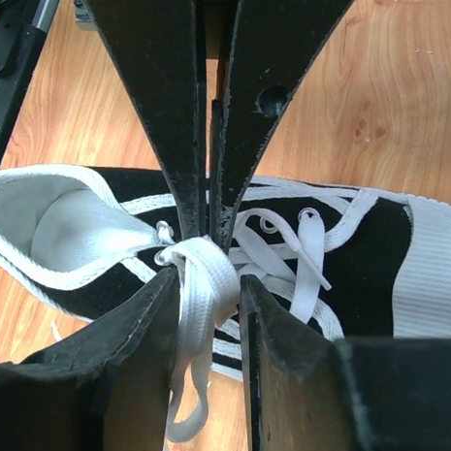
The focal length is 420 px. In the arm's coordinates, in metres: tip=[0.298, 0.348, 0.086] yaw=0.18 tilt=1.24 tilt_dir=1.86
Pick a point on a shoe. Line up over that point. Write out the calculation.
Shoe: at (381, 264)
Going straight down, the gripper lands at: (208, 280)
Error right in the image ≈ 0.060 m
Error up in the image ≈ 0.008 m
Image right, in the arm's axes = (cos(yaw), sin(yaw)) = (cos(0.18), sin(0.18)) = (0.984, 0.179)
Image up, in the arm's axes = (-sin(yaw), cos(yaw)) = (-0.179, 0.984)
Move = error right · image right + error up · image up = 0.060 · (0.984, 0.179) + 0.008 · (-0.179, 0.984) = (0.058, 0.019) m
Target = tip + move = (0.298, 0.348) + (0.058, 0.019) = (0.356, 0.367) m
Distance to move = √(0.058² + 0.019²) = 0.061 m
Lined up before the move (within 0.02 m)? 0.061 ≥ 0.02, so no
